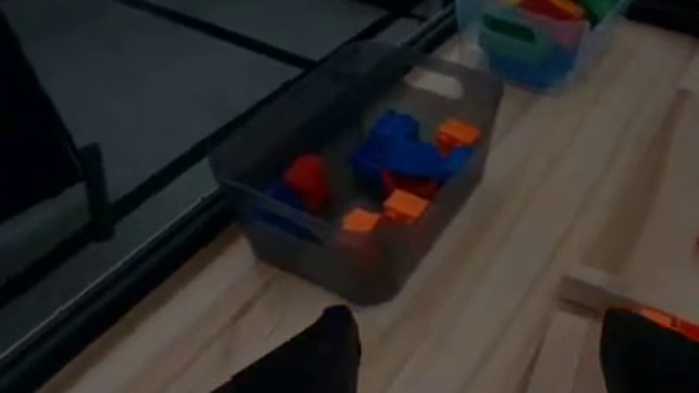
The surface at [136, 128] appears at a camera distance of 199 centimetres.
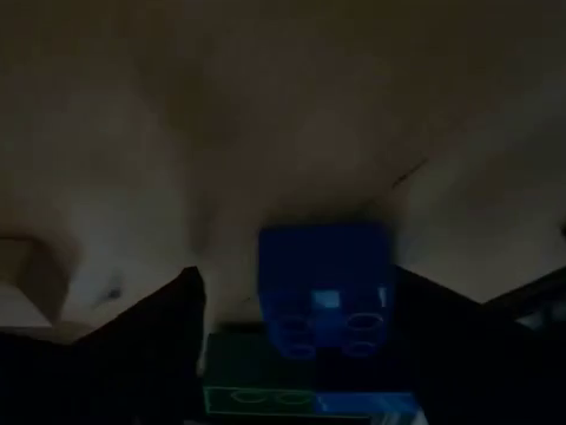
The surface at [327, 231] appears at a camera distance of 10 centimetres.
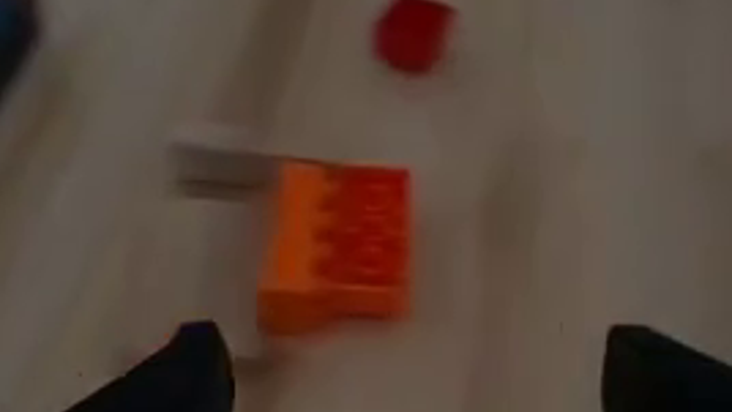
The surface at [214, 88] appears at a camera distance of 44 centimetres.
